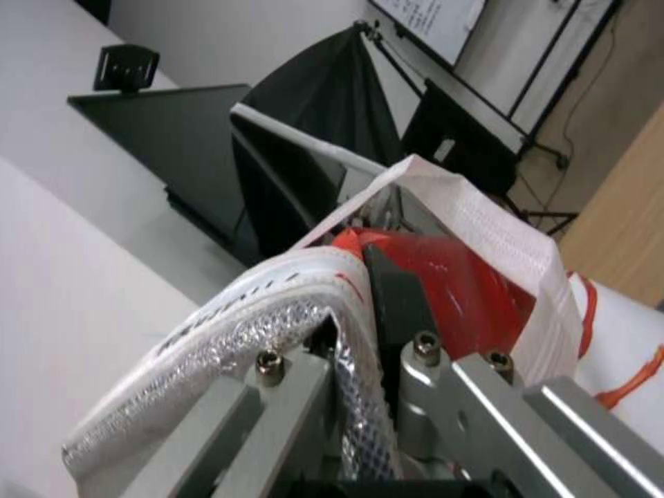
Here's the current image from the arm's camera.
I'm trying to figure out if the spot at x=623, y=224 or the spot at x=408, y=115 is closer to the camera. Which?
Answer:
Pretty sure it's the spot at x=623, y=224.
Depth estimate for the spot at x=579, y=259, please. Roughly is fine.
Answer:
That's 58 cm.
For this image, determine the depth of the spot at x=524, y=93. Roughly is fine.
Answer:
Looks like 230 cm.
